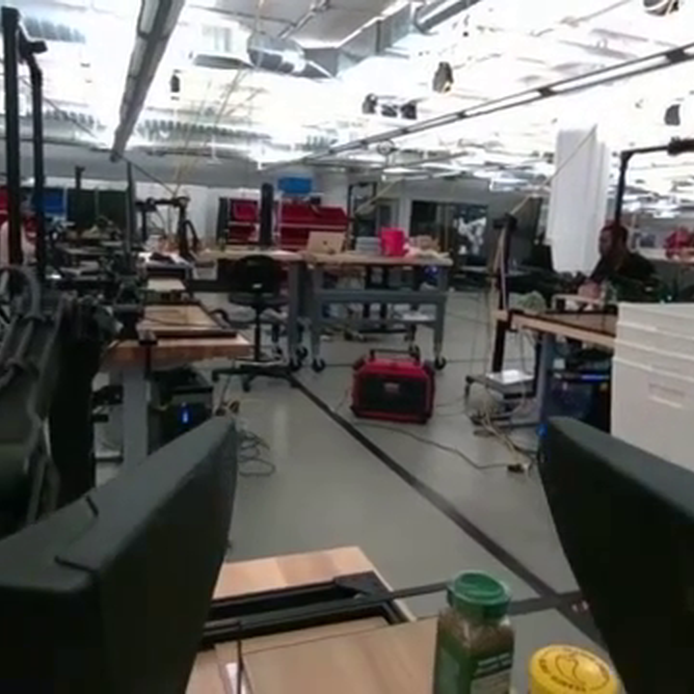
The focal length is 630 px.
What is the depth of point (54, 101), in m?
5.108
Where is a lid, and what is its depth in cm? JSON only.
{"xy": [479, 596], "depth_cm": 44.1}
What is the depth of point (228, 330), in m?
2.572
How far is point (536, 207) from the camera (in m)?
4.645
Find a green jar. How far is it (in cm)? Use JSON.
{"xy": [475, 642], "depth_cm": 43.2}
